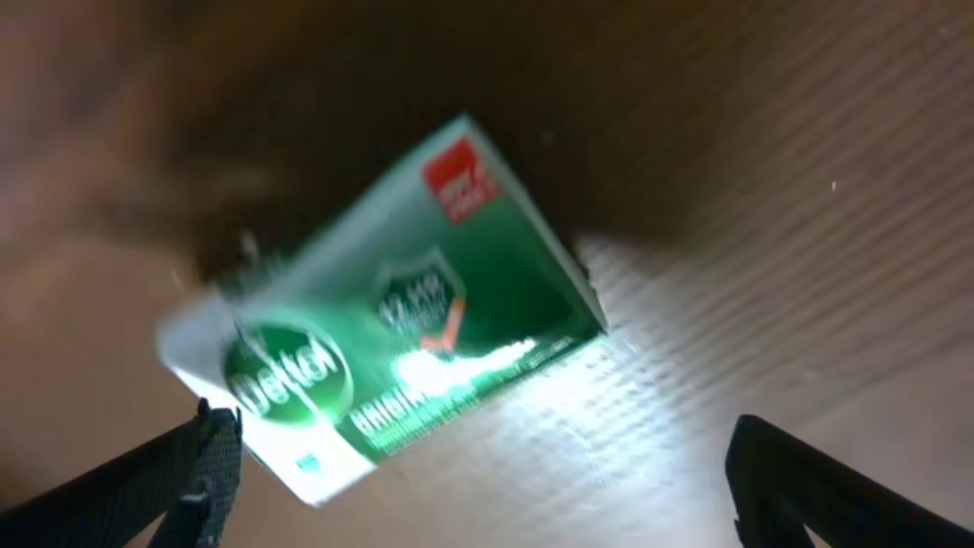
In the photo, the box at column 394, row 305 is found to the left of the gripper.
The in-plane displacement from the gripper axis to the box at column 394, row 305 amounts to 1.7 cm left and 2.4 cm up.
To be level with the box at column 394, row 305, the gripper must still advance 1.5 cm.
